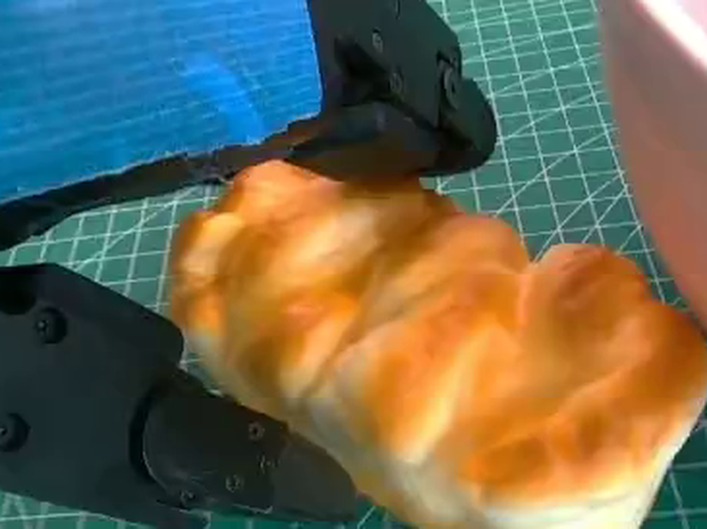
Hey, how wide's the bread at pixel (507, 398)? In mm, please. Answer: 57 millimetres
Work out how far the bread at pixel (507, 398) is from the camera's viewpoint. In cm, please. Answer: 12.9 centimetres
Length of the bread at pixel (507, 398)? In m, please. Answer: 0.103 metres
